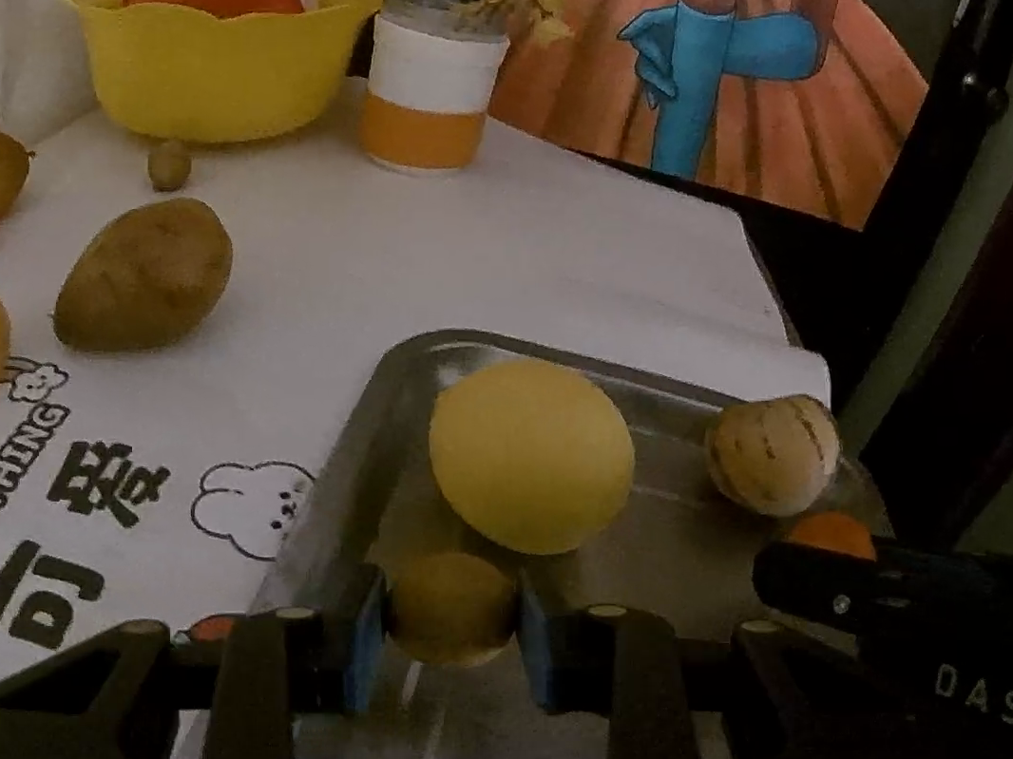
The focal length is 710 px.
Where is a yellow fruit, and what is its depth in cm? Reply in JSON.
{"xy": [451, 604], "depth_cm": 13.8}
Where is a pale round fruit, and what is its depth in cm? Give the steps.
Location: (530, 449)
Opposite edges: (476, 371), (587, 538)
Span in the image = sqrt((587 - 476)**2 + (538 - 371)**2) = 201 px
Actual span ~ 5.8 cm
Distance from the camera = focal length * actual span / span in the image = 710 * 5.8 / 201 = 20.5 cm
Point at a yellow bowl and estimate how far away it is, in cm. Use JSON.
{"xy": [177, 72], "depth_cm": 33.6}
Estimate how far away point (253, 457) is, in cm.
22.6
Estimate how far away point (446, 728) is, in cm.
16.8
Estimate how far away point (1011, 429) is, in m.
0.649
